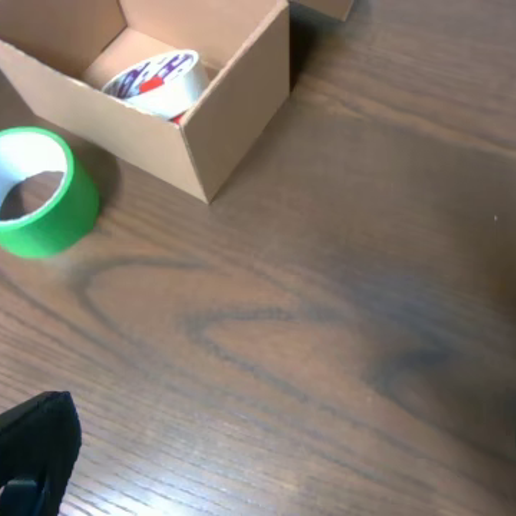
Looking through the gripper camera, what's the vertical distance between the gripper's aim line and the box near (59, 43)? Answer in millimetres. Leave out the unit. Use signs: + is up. 73
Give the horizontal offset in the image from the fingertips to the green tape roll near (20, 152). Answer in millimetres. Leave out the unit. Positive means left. 219
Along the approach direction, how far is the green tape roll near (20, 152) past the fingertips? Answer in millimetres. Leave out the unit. 293
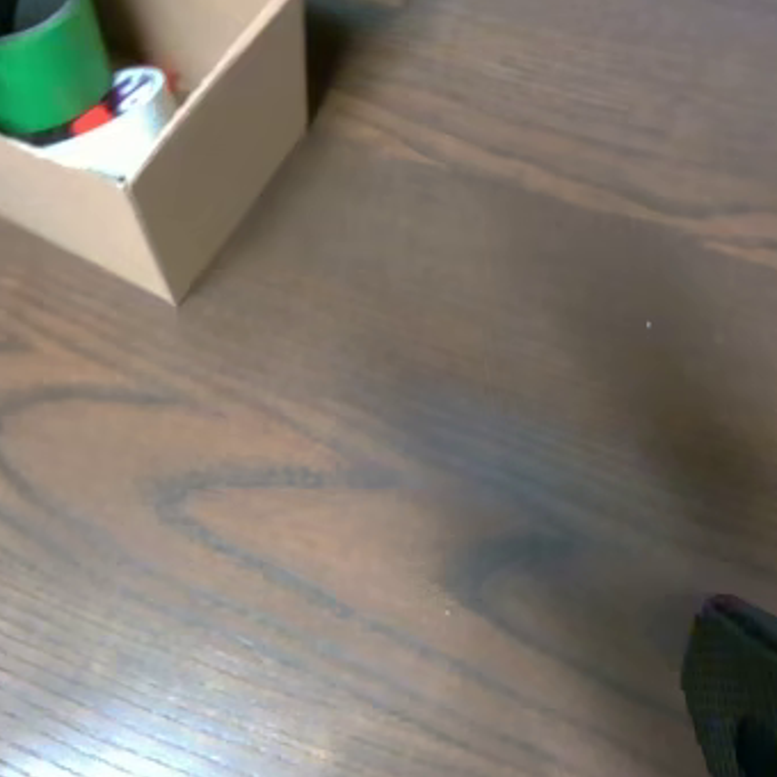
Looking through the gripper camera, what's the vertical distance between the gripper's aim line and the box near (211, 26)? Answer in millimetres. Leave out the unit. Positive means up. 82
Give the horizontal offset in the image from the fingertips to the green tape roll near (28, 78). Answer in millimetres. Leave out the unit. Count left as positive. 140
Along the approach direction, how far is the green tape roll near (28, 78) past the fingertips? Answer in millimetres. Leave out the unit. 293
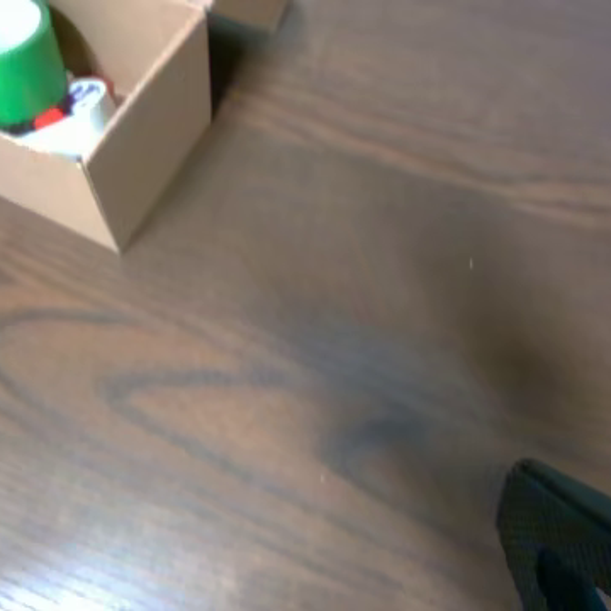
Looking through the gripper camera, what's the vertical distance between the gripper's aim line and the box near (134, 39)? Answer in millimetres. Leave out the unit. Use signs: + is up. 80
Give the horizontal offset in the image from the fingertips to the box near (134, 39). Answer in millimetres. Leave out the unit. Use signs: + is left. 76
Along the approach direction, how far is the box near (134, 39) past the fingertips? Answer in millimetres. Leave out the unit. 374
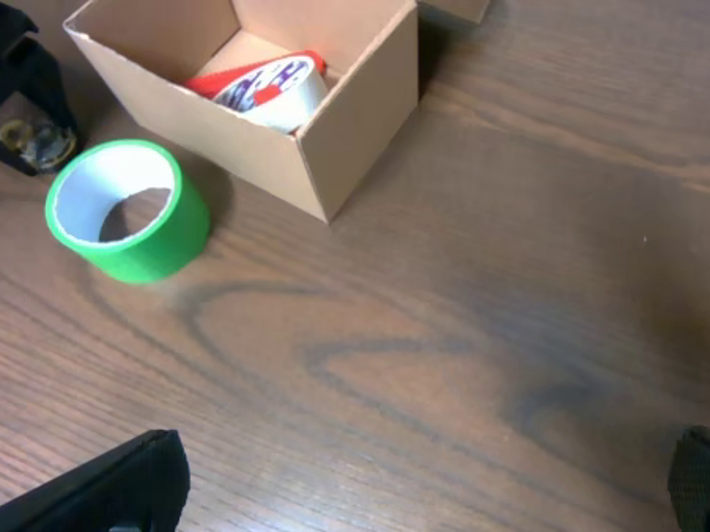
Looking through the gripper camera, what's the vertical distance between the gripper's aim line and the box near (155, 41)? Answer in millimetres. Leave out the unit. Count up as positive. 77
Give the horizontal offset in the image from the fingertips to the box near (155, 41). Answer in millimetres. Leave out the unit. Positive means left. 208
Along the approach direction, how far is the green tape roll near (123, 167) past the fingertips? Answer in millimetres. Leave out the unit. 293
